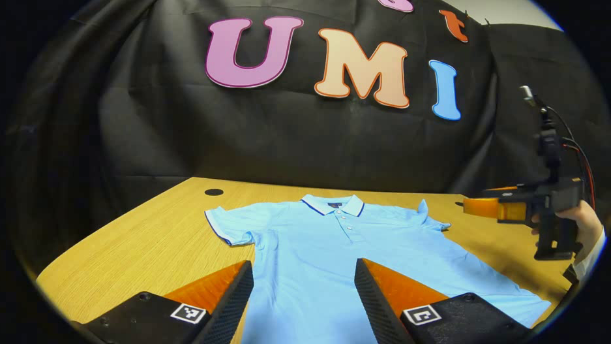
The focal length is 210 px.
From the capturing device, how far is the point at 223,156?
2.068 feet

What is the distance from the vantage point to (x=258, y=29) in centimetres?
53.4

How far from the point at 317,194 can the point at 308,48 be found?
0.529 m

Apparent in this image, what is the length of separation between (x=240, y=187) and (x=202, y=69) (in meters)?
0.465

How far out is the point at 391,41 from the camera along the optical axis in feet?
1.836

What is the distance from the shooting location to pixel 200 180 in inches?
24.76

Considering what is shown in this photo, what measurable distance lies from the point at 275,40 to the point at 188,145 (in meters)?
0.483

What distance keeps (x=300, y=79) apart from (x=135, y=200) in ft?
2.451

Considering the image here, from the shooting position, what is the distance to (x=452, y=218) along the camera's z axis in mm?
454

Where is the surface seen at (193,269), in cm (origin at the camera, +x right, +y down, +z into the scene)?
(-15.2, 14.8, 22.3)

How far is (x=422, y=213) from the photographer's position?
1.543 feet

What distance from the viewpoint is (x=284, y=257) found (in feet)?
0.942

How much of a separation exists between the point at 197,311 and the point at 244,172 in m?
0.610

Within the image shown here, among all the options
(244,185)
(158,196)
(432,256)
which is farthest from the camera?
(244,185)

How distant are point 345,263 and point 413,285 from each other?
0.665 feet

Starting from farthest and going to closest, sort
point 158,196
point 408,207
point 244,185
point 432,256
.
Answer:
point 244,185, point 408,207, point 158,196, point 432,256

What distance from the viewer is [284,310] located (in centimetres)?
18.0

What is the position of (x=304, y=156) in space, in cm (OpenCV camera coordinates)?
(-0.2, -5.5, 64.5)

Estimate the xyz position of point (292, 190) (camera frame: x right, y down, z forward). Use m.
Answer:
(-0.040, 0.065, 0.629)

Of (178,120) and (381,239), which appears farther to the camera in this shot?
(178,120)

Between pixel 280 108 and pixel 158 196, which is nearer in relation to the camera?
pixel 158 196

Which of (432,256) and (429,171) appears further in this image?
(429,171)

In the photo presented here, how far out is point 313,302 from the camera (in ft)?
0.642
